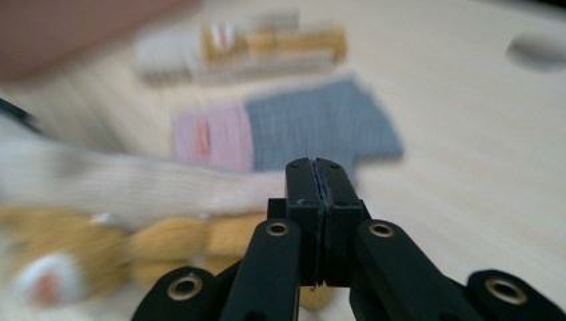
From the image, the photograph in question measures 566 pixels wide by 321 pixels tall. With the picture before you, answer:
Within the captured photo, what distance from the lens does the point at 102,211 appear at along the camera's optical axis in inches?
4.72

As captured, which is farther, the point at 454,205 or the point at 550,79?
the point at 550,79

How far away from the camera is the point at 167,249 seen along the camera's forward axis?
0.362 ft

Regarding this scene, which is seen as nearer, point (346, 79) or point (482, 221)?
point (482, 221)

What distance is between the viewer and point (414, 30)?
0.295 metres

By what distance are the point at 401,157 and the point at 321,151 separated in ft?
0.187

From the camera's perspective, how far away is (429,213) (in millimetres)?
173

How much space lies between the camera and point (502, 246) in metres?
0.159

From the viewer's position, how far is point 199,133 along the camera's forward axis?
19.7 cm

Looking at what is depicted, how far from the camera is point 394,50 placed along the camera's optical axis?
0.276 m

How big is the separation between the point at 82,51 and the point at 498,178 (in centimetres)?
38.4

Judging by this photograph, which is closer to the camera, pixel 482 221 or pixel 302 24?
pixel 482 221

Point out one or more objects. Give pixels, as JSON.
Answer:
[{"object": "glove", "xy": [134, 186]}]

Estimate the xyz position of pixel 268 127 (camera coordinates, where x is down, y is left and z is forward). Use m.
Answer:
(-0.023, 0.009, 0.203)

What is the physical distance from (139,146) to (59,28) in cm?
16.5

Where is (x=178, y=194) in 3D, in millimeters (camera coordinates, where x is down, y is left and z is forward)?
(16, 47, 131)

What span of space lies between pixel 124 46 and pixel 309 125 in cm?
23.3

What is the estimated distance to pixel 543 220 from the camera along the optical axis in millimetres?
166
